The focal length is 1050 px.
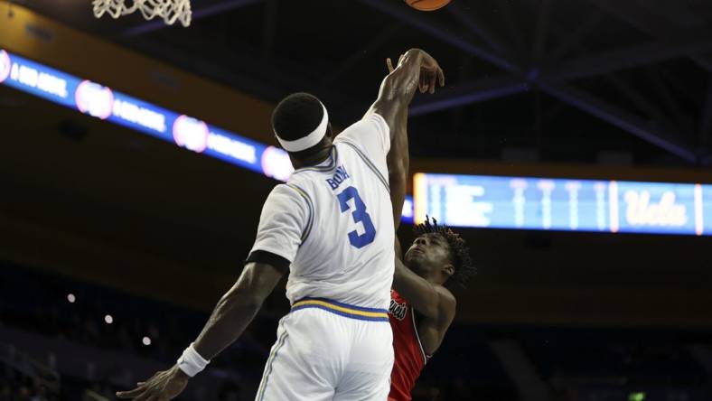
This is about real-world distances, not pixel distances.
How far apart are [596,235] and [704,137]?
3731mm

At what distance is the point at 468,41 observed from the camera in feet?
52.9

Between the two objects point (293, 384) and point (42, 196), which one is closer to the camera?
point (293, 384)

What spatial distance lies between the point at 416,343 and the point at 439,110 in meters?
15.8

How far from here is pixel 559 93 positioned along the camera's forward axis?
1731 centimetres

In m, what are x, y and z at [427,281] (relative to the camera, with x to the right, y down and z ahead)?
(0.37, 0.42, 5.47)

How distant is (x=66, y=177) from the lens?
15.5 meters

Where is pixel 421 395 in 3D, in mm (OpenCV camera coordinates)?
(1056, 3139, 16969)

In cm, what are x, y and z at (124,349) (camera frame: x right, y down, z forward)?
(-364, 234, 1655)

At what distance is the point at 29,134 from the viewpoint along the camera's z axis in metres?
14.0

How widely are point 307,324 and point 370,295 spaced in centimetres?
29

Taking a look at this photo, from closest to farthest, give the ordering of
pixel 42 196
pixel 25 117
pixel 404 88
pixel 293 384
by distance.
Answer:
pixel 293 384 → pixel 404 88 → pixel 25 117 → pixel 42 196

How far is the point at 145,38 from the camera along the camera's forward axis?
1546 cm

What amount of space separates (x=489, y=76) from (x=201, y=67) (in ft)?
17.3

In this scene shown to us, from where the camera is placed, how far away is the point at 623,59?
52.3ft

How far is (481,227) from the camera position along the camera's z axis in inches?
630

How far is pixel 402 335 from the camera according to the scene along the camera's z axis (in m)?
5.31

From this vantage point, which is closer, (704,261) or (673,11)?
(673,11)

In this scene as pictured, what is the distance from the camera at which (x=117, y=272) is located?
18.6 m

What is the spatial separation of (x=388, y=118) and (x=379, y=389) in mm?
1326

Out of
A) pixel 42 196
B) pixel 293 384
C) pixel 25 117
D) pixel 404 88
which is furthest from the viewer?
pixel 42 196

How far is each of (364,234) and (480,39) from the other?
12759 mm

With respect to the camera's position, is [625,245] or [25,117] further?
[625,245]
